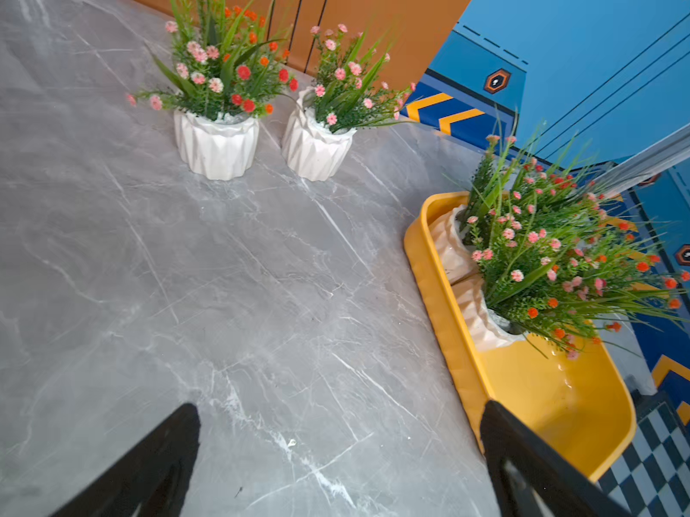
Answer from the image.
<question>What's the camera's distance to the point at [89, 303]?</question>
<answer>10.3 inches</answer>
<question>From the camera's point of view, is the point at [5, 390] more than 4 inches away?</question>
<answer>yep</answer>
<question>Need depth of the point at [313, 474] from the camera.</question>
<answer>11.1 inches</answer>
<question>please estimate depth for the point at [476, 459]</question>
<answer>14.1 inches</answer>
<question>Which one is farther, camera-wise: the point at [669, 261] or the point at [81, 278]?</question>
<answer>the point at [669, 261]</answer>
